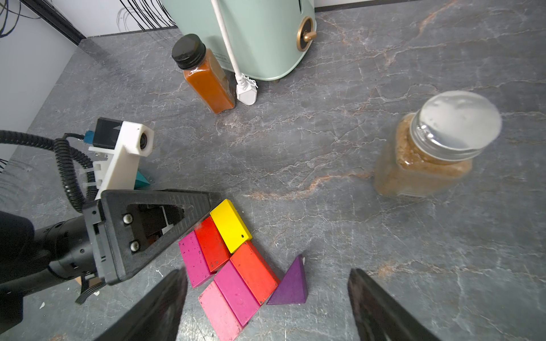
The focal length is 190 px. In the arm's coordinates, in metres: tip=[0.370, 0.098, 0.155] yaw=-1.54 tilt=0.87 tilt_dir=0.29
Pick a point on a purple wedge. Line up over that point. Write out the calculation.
Purple wedge: at (291, 283)
Spot straight below the gripper: (301, 263)
Error right in the image ≈ -0.011 m
Error up in the image ≈ -0.017 m
Image right, in the arm's axes = (cos(yaw), sin(yaw)) = (cos(-1.54), sin(-1.54)) = (0.031, -1.000)
Image up, in the arm's axes = (-sin(yaw), cos(yaw)) = (1.000, 0.031)
Move = error right × image right + error up × image up = -0.011 × (0.031, -1.000) + (-0.017) × (1.000, 0.031) = (-0.017, 0.010) m
Target = tip + move = (0.370, 0.098) + (-0.017, 0.010) = (0.353, 0.108) m
Length of the move = √((-0.017)² + 0.010²) = 0.01972 m
Lined up before moving (within 0.02 m)? 0.01972 < 0.02, so yes
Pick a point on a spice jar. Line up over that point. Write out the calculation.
Spice jar: at (428, 147)
Spot straight below the gripper: (301, 263)
Error right in the image ≈ 0.100 m
Error up in the image ≈ 0.074 m
Image right, in the arm's axes = (cos(yaw), sin(yaw)) = (cos(-1.54), sin(-1.54)) = (0.031, -1.000)
Image up, in the arm's axes = (-sin(yaw), cos(yaw)) = (1.000, 0.031)
Move = error right × image right + error up × image up = 0.100 × (0.031, -1.000) + 0.074 × (1.000, 0.031) = (0.077, -0.098) m
Target = tip + move = (0.370, 0.098) + (0.077, -0.098) = (0.447, 0.000) m
Length of the move = √(0.077² + (-0.098)²) = 0.125 m
Lined up before moving (within 0.02 m)? 0.125 ≥ 0.02, so no
